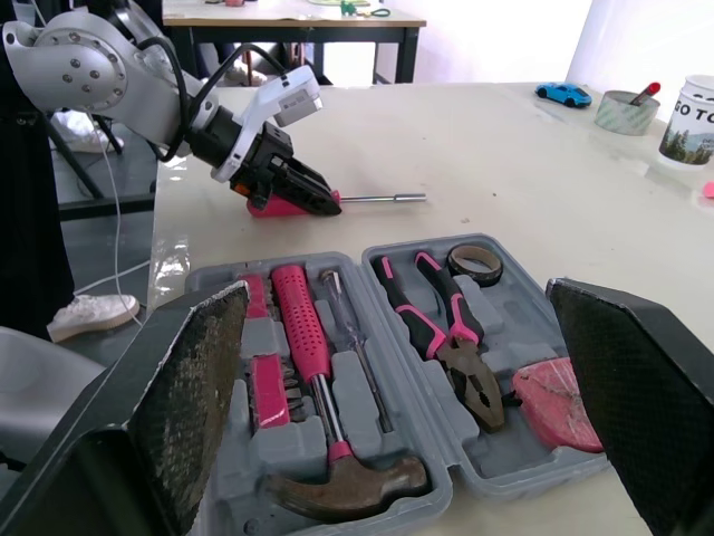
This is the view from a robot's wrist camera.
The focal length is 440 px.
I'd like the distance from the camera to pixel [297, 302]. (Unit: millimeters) 294 millimeters.
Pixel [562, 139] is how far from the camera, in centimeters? 63.0 centimeters.
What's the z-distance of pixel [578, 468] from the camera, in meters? 0.216 meters.
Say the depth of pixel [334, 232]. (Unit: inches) 15.4 inches.
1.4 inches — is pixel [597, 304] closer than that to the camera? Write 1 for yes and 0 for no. 0
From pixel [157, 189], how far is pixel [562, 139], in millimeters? 546 millimeters.
